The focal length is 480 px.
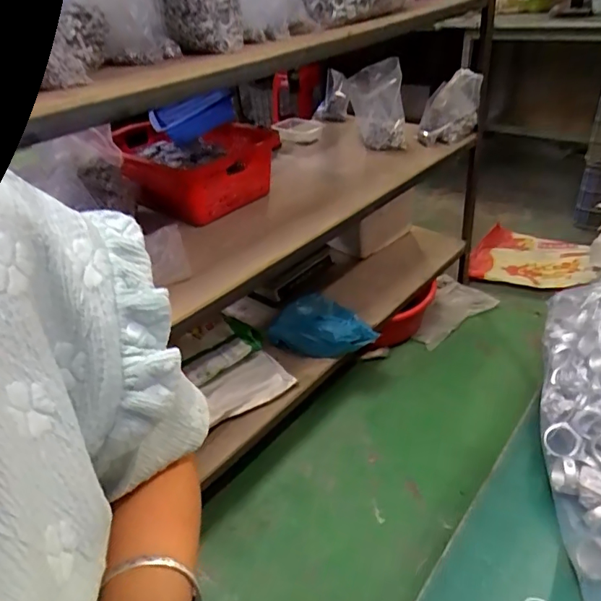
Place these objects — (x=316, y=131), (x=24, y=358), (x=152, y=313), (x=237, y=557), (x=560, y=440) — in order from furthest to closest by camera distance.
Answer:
1. (x=316, y=131)
2. (x=237, y=557)
3. (x=560, y=440)
4. (x=152, y=313)
5. (x=24, y=358)

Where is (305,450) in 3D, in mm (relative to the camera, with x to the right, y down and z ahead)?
(14, 385, 1239)

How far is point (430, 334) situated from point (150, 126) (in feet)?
3.429

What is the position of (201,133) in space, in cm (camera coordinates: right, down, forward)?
(-27.1, -46.0, 132.9)

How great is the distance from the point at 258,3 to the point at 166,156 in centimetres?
49.8

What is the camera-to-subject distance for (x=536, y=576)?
332 mm

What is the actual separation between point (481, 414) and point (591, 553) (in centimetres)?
104.7

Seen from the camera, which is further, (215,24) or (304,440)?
(304,440)

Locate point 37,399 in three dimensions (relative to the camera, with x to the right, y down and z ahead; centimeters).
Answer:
(-10.8, 4.1, 19.9)

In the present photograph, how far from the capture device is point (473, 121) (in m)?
1.295

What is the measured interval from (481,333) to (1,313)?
1.604 meters

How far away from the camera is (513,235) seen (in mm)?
1857

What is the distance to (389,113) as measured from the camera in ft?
4.836

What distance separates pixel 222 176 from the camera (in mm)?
1134

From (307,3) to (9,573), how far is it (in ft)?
4.125

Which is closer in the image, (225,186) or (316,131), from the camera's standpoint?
(225,186)

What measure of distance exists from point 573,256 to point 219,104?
1.254 meters

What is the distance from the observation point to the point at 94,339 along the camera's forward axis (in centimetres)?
22.7

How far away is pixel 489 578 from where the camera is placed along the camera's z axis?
1.098ft

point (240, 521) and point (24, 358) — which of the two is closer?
point (24, 358)

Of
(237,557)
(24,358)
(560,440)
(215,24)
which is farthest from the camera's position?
(237,557)

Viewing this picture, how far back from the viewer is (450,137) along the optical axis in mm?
1332

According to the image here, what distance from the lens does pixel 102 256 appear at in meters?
0.241
